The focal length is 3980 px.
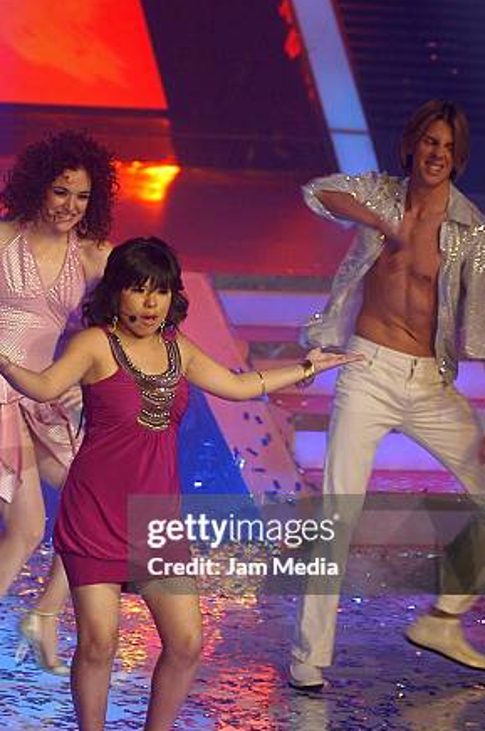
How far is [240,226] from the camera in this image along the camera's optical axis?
22877mm

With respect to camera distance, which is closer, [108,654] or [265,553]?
[108,654]

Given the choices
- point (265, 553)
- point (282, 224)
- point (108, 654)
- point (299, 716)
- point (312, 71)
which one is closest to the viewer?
point (108, 654)

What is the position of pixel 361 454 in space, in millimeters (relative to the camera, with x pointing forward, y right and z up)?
(12566, 376, -281)

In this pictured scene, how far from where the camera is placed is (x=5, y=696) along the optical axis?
38.4 feet

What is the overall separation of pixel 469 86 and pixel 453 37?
48cm

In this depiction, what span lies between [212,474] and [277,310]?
8.83 ft

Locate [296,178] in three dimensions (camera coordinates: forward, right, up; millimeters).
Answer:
(27898, 376, 1305)

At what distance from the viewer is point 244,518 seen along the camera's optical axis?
1599cm

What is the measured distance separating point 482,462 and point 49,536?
129 inches

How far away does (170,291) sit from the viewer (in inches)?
394

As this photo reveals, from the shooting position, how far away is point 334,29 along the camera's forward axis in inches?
1140

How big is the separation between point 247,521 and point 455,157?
147 inches

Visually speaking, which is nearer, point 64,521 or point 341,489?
point 64,521

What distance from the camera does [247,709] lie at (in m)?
11.9

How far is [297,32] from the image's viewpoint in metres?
29.0

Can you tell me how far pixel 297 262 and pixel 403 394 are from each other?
7.66 metres

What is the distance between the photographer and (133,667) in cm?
1249

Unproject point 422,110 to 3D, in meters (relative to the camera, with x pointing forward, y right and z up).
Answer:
(12.52, 0.56, 0.80)

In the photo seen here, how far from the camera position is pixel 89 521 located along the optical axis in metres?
9.85

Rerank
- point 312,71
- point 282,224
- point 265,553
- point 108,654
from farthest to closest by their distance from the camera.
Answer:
point 312,71, point 282,224, point 265,553, point 108,654

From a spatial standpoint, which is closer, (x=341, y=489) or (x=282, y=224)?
(x=341, y=489)

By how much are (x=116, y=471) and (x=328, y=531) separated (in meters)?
2.71
